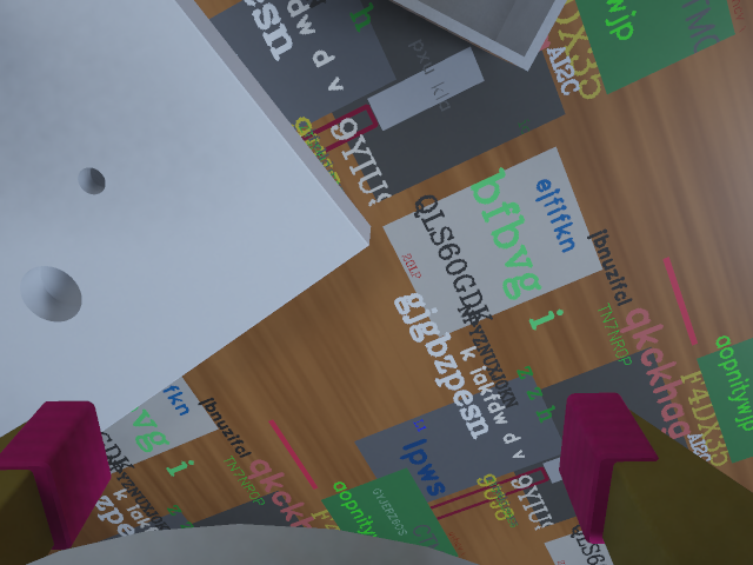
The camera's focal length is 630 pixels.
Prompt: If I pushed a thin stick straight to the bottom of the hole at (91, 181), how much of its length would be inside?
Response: 0.9 cm

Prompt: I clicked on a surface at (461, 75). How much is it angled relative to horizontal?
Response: 0 deg

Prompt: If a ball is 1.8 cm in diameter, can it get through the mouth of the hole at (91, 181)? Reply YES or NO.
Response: NO

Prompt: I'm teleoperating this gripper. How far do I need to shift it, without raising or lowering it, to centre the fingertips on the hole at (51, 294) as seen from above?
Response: 10.1 cm

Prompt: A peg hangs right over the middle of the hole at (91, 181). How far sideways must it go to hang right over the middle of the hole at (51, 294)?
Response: 4.2 cm

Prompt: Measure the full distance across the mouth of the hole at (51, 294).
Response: 2.0 cm

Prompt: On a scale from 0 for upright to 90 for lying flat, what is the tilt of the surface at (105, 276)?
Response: 90 deg

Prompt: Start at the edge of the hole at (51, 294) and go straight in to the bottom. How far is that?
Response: 1.3 cm

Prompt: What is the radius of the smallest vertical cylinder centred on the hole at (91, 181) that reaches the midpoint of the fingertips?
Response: 8.2 cm

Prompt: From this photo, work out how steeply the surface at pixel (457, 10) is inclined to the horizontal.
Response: 0 deg

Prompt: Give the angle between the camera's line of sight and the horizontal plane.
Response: 67 deg

